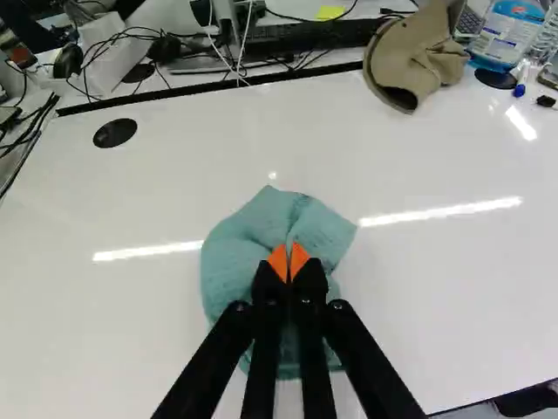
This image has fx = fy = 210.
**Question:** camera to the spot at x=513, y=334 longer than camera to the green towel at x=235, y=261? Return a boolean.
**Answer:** true

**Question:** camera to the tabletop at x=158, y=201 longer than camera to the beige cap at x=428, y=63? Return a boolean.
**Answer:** false

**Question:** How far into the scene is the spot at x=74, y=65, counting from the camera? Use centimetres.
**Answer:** 45.8

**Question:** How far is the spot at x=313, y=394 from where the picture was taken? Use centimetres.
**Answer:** 8.2

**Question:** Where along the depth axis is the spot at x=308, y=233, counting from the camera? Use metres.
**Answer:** 0.181

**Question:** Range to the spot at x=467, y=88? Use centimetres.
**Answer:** 40.7

